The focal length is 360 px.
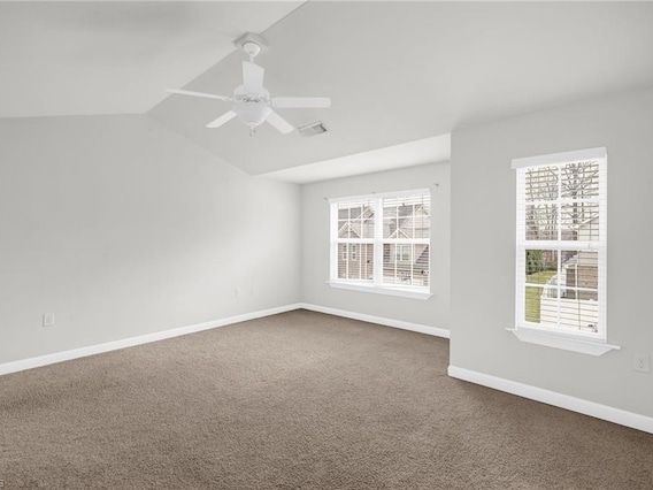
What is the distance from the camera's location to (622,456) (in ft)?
7.25

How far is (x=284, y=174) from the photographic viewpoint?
559cm

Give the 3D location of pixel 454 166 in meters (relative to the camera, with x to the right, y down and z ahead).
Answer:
(1.20, -0.74, 3.42)

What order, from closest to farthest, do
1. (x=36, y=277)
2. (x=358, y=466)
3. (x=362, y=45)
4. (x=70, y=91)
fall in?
(x=358, y=466), (x=362, y=45), (x=70, y=91), (x=36, y=277)

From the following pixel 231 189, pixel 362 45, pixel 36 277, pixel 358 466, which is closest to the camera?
pixel 358 466

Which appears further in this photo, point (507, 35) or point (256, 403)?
point (256, 403)

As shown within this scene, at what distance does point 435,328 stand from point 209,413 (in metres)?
3.15

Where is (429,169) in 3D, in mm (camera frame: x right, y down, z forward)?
(1389, -1018, 4912)

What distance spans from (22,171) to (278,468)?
3780 millimetres

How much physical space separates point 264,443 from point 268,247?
3922 mm

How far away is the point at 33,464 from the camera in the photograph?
2122 millimetres

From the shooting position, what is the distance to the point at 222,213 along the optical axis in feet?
17.5

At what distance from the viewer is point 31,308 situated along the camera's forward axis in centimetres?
370

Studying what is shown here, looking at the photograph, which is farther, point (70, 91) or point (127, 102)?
point (127, 102)

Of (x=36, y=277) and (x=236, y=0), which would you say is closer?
(x=236, y=0)

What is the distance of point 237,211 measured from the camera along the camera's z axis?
18.2 ft

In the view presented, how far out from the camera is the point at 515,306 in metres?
3.06

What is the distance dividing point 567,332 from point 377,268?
9.74 feet

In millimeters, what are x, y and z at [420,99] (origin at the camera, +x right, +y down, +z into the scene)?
(795, -1235, 3086)

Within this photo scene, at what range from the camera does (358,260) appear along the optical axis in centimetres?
592

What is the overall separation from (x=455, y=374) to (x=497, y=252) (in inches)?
47.5

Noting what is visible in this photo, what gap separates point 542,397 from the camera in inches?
115

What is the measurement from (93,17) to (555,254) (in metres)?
3.59
